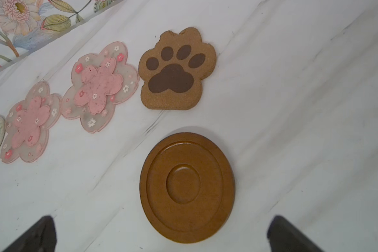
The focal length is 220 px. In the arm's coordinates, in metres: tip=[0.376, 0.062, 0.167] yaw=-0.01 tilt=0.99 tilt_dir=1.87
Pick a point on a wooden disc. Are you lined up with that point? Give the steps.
Wooden disc: at (186, 187)
Where the gripper would land if lowered straight down: (219, 222)
Offset right in the image ≈ -0.032 m
Offset up in the image ≈ 0.034 m
Image right, in the arm's axes = (cos(yaw), sin(yaw)) = (cos(-0.01), sin(-0.01)) = (1.000, -0.010)
Image up, in the arm's axes = (-sin(yaw), cos(yaw)) = (0.010, 1.000)
Move = offset right × image right + offset up × image up = -0.032 × (1.000, -0.010) + 0.034 × (0.010, 1.000) = (-0.032, 0.034) m
New position = tip + move = (0.376, 0.062) + (-0.032, 0.034) = (0.344, 0.096) m
Distance to move = √((-0.032)² + 0.034²) = 0.047 m
Lined up (within 0.02 m)? 0.047 ≥ 0.02, so no
